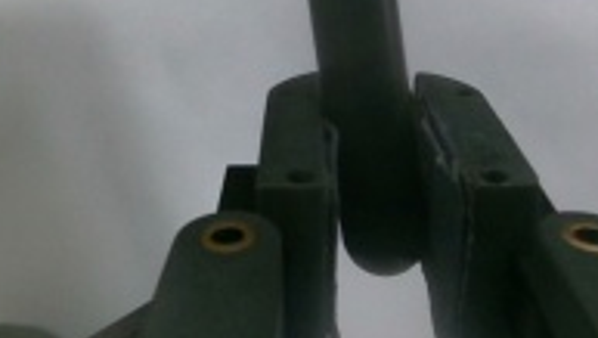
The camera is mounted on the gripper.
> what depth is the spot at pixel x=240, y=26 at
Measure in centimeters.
The spot at pixel x=240, y=26 sits about 28.7 cm away.
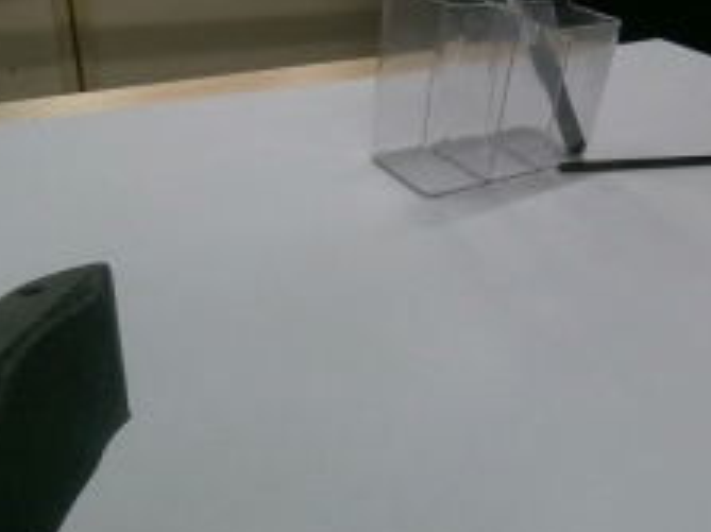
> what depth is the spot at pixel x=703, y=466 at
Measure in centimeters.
The spot at pixel x=703, y=466 sits about 22.2 cm away.
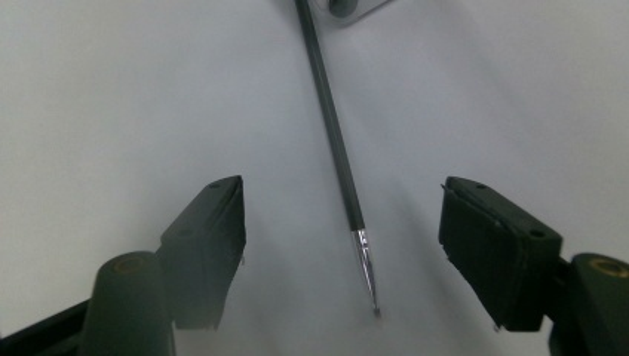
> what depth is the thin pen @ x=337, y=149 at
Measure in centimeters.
The thin pen @ x=337, y=149 sits about 13.4 cm away.
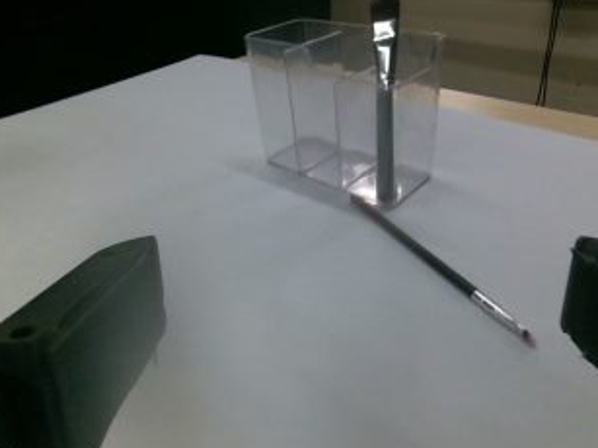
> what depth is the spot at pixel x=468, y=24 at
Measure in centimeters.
The spot at pixel x=468, y=24 sits about 133.4 cm away.
